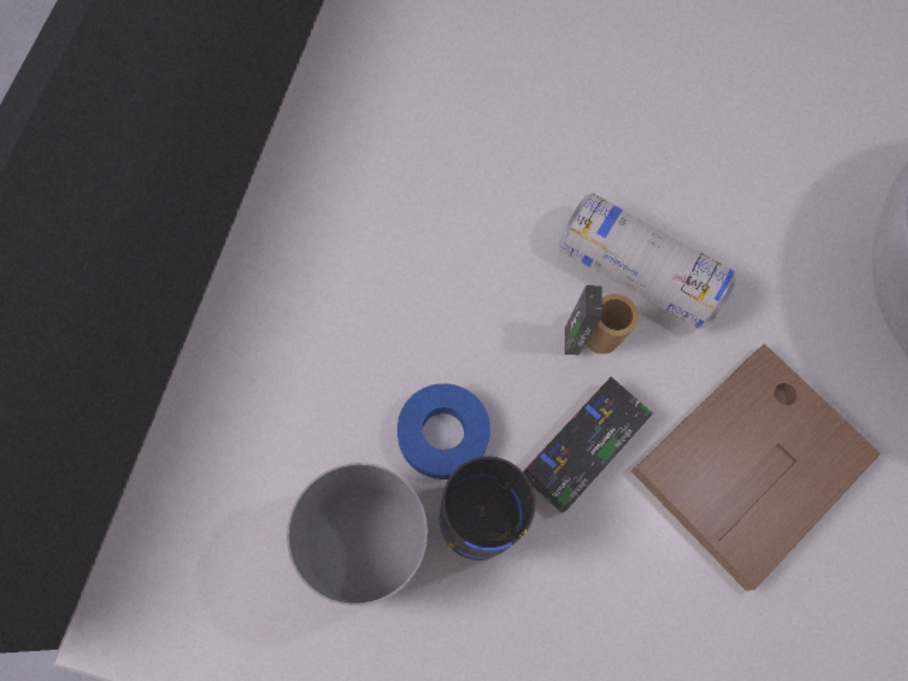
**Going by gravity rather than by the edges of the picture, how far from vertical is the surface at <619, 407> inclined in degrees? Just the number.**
90

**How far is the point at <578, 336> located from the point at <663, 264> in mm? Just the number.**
88

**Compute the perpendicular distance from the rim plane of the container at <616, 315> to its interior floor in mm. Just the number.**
44

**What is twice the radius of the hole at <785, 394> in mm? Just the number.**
18

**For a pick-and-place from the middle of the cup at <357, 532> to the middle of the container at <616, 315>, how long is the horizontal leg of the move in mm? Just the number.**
246

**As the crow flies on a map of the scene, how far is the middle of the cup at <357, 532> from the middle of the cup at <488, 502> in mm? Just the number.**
85

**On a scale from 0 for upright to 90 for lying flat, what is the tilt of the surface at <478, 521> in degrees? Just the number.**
90

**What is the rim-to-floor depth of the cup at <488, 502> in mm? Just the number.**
80

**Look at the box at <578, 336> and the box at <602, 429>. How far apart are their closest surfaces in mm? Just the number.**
30

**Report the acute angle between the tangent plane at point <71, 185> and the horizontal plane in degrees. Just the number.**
90

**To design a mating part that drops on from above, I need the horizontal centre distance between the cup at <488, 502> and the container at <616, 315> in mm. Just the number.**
176

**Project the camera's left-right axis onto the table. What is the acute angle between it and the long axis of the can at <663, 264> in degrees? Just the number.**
31

